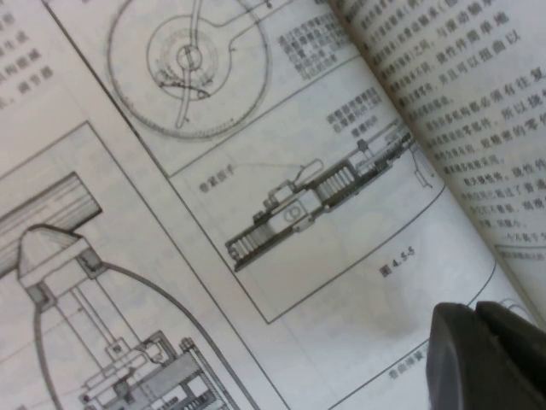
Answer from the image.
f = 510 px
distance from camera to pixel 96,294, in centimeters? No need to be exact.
13

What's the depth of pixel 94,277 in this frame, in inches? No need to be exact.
5

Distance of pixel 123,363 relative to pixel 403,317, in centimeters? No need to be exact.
7

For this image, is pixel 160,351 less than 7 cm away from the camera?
No

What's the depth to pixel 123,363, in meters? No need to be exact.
0.13

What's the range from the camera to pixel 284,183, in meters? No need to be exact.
0.13

